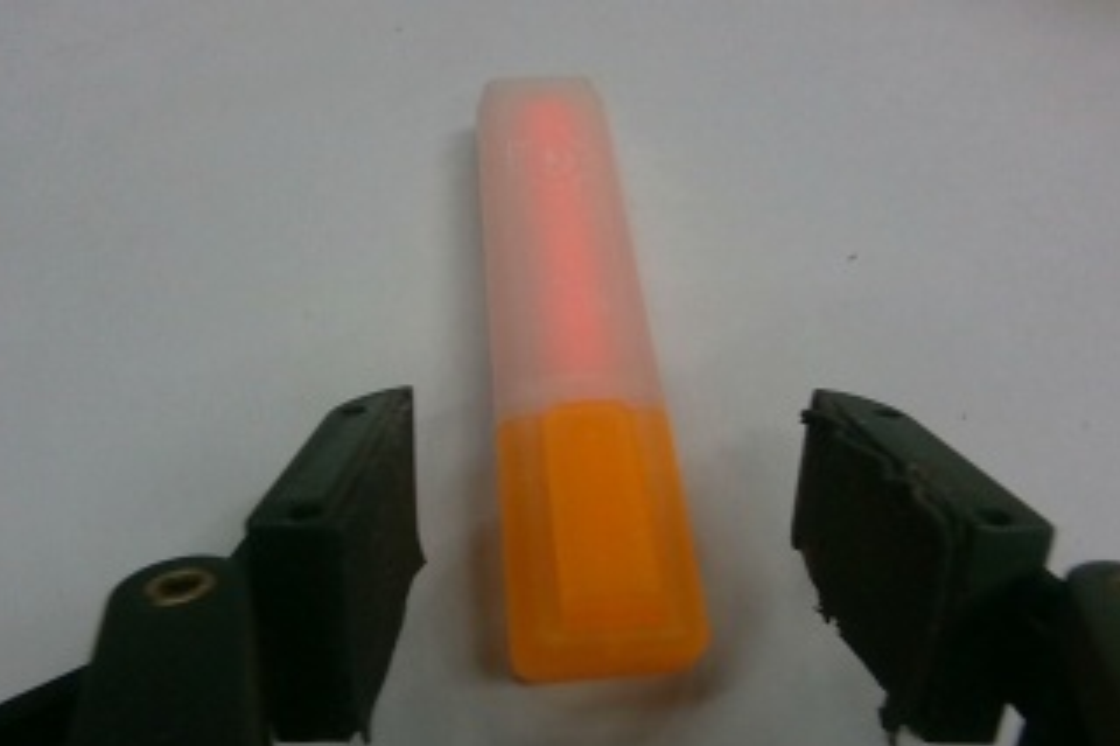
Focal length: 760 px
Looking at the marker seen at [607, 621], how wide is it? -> Around 0.026 meters
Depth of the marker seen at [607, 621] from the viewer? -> Around 0.097 meters
